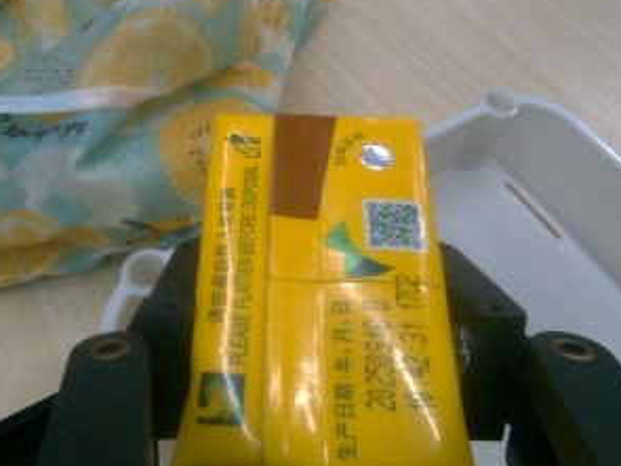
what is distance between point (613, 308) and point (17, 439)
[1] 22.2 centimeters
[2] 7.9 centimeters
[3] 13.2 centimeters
1
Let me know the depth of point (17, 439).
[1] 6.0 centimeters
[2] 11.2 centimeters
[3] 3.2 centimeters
1
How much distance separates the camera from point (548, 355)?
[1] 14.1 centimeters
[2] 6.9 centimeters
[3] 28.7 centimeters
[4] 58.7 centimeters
2
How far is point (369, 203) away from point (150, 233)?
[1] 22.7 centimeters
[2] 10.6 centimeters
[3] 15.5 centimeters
2
